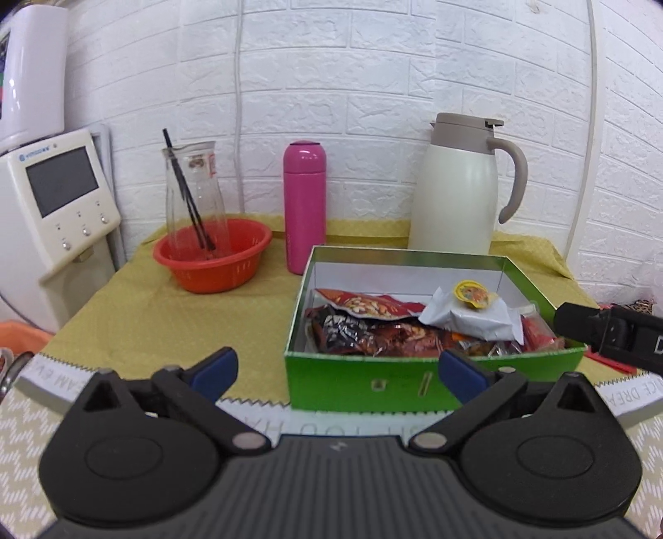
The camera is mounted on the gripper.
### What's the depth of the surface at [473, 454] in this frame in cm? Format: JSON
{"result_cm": 5.2}

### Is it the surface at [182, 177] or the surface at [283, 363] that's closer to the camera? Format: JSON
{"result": "surface at [283, 363]"}

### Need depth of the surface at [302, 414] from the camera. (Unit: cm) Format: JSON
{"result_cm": 24.4}

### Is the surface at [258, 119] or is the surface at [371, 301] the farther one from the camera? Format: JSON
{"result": "surface at [258, 119]"}

